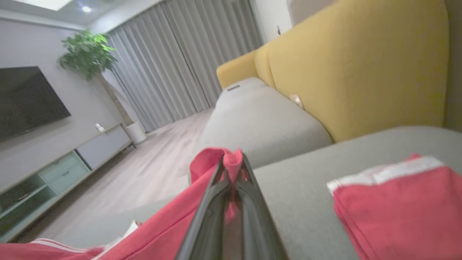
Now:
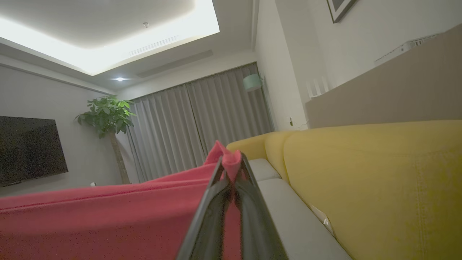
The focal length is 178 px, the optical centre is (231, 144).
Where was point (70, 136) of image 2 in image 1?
[59, 81]
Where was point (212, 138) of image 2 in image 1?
[200, 62]
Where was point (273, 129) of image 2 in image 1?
[263, 45]
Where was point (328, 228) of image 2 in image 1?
[299, 104]
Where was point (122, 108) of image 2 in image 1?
[99, 44]
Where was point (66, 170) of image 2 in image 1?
[69, 114]
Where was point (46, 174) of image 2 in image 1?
[53, 120]
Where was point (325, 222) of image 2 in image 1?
[297, 100]
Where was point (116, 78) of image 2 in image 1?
[82, 10]
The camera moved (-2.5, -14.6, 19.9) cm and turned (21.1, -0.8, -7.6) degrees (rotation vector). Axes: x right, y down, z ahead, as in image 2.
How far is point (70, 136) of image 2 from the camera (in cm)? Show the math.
Same point in image 1: (59, 81)
Lens distortion: too large to triangulate
Depth ≈ 250.0 cm
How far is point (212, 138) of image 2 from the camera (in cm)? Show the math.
Same point in image 1: (200, 62)
Lens distortion: small
With the camera's turn undone = (200, 62) rotated by (-21.1, 0.8, 7.6) degrees = (211, 130)
Disparity in y = 130 − 138 = -8 px, too small to triangulate
Depth ≈ 360.3 cm
